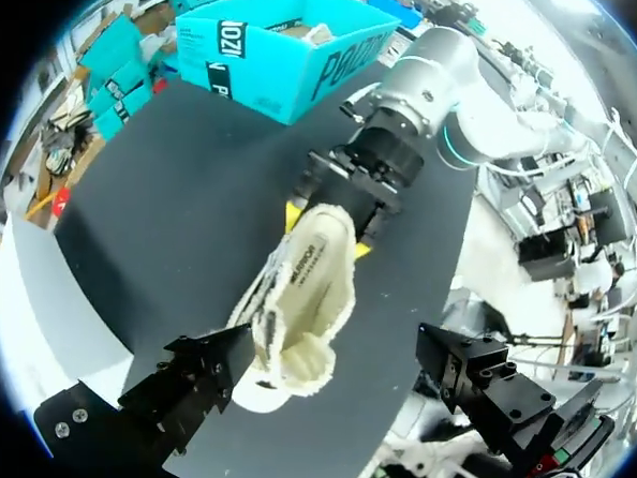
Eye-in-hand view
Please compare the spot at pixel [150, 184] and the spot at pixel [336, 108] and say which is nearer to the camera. the spot at pixel [150, 184]
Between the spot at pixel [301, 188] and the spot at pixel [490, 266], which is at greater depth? the spot at pixel [490, 266]
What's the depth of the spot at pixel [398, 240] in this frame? 340 millimetres
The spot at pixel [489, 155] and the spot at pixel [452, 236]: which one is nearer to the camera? the spot at pixel [489, 155]
